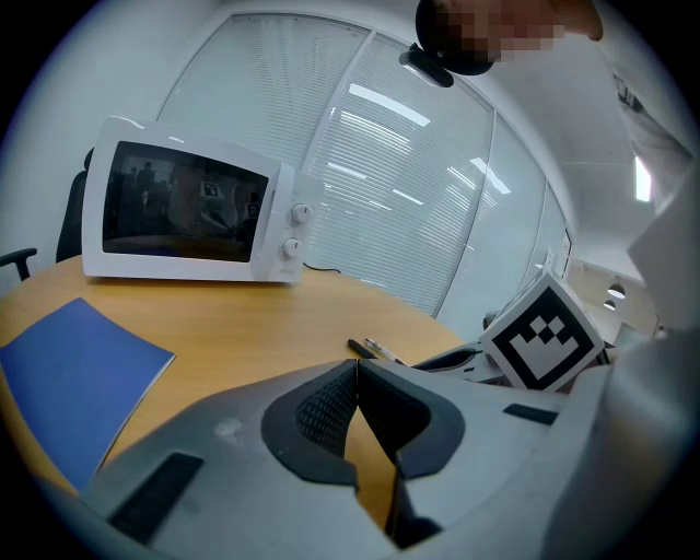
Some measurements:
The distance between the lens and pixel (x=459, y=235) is 98.5 centimeters.
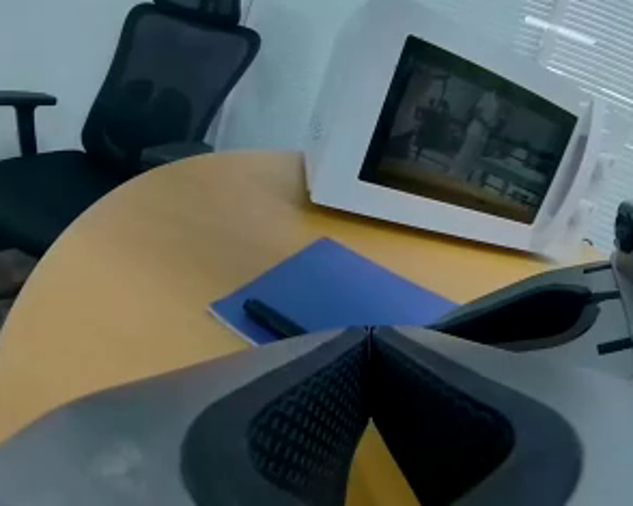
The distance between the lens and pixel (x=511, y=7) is 66.2 centimeters.
